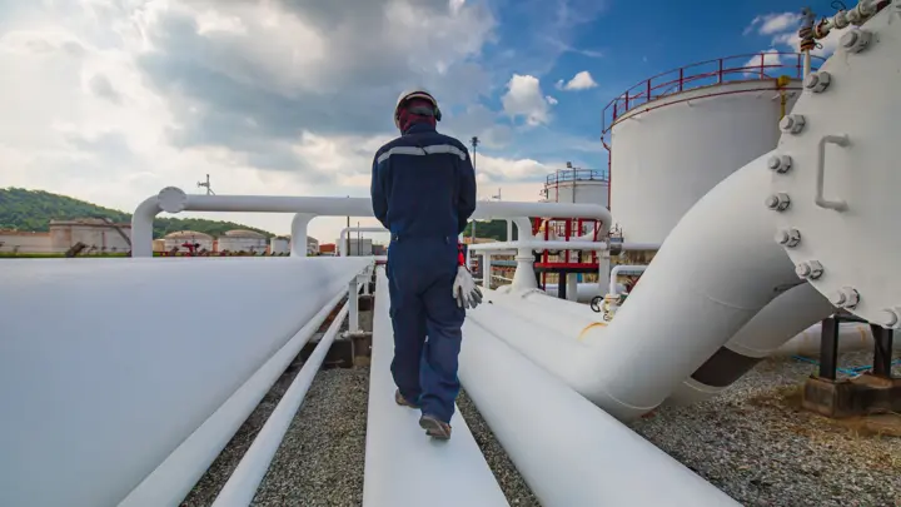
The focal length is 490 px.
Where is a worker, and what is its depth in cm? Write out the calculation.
Position in the image: (426, 257)
Opposite edges: (418, 89), (436, 437)
Apparent size = sqrt((436 - 418)^2 + (437 - 89)^2) = 348 px
Physical size ≈ 188.9 cm
Depth = focal length * physical size / apparent size = 490 * 188.9 / 348 = 266.0 cm
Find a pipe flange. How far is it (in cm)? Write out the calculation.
Position in the image: (849, 172)
Opposite edges: (844, 307), (856, 29)
Apparent size = sqrt((856 - 844)^2 + (307 - 29)^2) = 278 px
Physical size ≈ 111.6 cm
Depth = focal length * physical size / apparent size = 490 * 111.6 / 278 = 196.7 cm
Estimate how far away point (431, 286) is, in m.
2.653
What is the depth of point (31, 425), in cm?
112.5
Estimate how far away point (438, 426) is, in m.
2.524
